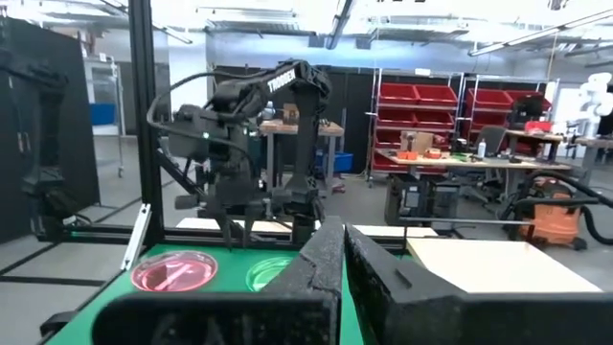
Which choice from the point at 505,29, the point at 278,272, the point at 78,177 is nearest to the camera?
the point at 278,272

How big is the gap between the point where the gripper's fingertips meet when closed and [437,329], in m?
0.068

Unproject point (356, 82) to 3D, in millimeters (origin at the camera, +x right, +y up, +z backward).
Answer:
(607, 1129, -3853)

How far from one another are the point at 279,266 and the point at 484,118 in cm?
395.5

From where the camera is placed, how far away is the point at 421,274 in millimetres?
65

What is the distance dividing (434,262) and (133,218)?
3.035m

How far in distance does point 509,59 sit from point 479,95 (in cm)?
137.4

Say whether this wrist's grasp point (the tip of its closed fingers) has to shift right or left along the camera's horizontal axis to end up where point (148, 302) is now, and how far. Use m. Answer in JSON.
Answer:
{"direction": "left", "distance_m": 0.029}

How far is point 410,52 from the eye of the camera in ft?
15.446

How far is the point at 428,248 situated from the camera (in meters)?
0.446

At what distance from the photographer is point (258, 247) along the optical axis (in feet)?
2.381

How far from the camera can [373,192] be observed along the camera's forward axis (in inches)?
152.18

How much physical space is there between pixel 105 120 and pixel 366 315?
4.379 metres

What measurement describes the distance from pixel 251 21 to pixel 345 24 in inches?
54.72

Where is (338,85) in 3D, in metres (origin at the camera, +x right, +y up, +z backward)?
(0.382, 1.098, -3.870)

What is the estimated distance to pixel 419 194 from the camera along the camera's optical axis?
9.010 feet

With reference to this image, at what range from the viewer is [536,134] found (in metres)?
3.142

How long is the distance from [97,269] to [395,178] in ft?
8.319

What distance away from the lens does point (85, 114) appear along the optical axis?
2783 millimetres

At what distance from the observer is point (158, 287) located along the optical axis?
21.99 inches

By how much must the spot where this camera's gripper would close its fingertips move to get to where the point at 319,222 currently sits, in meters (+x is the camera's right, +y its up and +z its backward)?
(0.017, -0.102, -0.651)

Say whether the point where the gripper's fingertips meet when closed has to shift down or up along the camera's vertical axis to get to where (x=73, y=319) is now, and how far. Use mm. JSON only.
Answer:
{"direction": "down", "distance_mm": 206}

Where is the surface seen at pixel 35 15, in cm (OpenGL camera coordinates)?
(-349.2, 202.4, -394.0)

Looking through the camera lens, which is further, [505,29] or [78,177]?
[505,29]

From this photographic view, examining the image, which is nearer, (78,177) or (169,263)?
(169,263)

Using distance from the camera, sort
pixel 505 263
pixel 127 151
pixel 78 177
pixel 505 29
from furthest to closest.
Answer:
pixel 127 151, pixel 505 29, pixel 78 177, pixel 505 263

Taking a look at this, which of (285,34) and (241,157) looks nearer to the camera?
(241,157)
